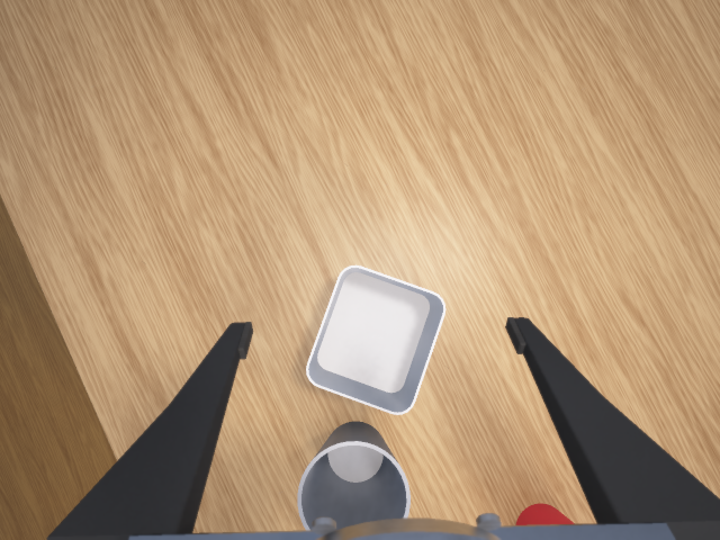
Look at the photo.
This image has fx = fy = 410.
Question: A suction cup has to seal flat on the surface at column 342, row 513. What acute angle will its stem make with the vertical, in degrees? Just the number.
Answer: 82

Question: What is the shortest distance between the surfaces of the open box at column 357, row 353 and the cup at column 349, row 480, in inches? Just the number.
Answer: 0.9

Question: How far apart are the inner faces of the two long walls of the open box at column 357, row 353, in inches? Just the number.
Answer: 3.5

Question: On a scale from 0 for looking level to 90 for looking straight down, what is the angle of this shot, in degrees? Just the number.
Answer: 86

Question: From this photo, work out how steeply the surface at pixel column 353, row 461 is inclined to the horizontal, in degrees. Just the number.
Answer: 0

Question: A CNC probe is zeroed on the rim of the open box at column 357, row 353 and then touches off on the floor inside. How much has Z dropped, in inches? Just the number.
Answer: 2.7

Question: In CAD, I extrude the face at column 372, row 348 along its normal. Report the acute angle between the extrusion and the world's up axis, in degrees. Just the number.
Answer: 0

